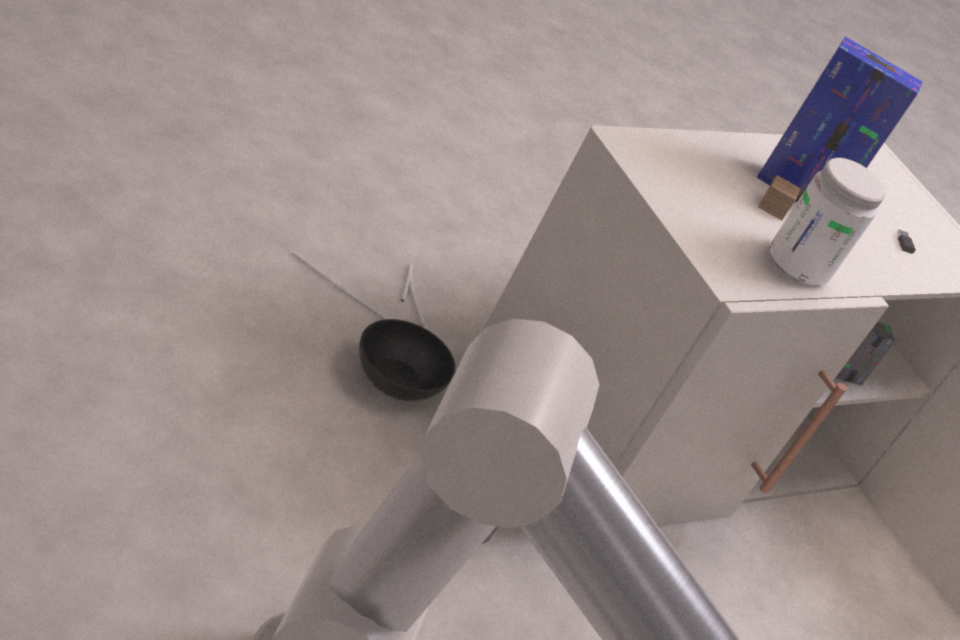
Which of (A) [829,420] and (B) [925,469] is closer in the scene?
(B) [925,469]

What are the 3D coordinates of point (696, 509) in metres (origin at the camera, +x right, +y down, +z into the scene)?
(0.243, 0.212, 1.673)

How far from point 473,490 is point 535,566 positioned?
49.7cm

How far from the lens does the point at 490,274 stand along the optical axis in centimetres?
189.1

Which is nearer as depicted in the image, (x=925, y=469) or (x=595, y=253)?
(x=595, y=253)

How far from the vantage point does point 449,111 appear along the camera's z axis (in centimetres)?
214.5

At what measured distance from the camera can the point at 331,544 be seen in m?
1.27

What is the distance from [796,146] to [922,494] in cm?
47.9

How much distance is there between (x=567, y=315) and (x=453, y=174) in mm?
486

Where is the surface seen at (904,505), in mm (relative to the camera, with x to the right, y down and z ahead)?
(512, 224, 1803)

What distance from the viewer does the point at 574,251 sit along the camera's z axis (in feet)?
5.21

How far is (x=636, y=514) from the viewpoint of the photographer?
3.534 feet

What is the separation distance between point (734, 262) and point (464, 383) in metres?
0.49

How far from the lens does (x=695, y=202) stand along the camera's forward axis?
152.7cm

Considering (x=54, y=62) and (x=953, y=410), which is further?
(x=54, y=62)

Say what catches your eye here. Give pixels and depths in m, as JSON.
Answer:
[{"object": "plug", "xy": [905, 242], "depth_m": 1.624}]

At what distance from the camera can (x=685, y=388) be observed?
146.6 cm

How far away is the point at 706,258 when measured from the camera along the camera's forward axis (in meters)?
1.45
